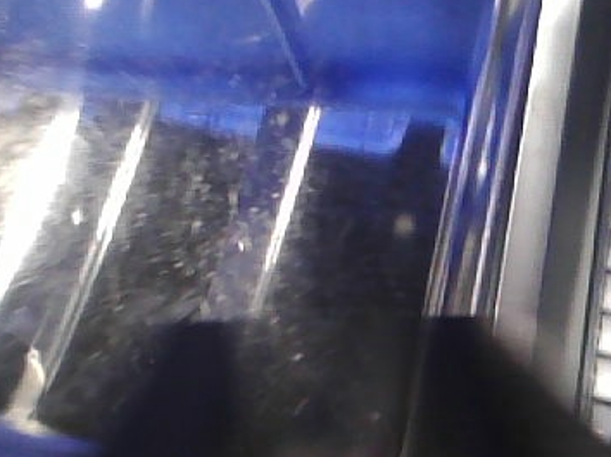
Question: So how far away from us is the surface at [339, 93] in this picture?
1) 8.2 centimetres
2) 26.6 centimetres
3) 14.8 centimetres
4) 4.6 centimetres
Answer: 2) 26.6 centimetres

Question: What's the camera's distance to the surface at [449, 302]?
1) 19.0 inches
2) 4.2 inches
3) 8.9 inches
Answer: 3) 8.9 inches

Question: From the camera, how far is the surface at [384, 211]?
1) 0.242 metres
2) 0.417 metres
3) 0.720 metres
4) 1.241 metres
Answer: 1) 0.242 metres

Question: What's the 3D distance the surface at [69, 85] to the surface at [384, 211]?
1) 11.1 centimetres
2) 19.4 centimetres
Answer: 1) 11.1 centimetres

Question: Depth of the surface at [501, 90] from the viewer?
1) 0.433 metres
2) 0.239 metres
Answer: 2) 0.239 metres

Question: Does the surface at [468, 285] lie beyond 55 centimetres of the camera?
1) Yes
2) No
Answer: 2) No

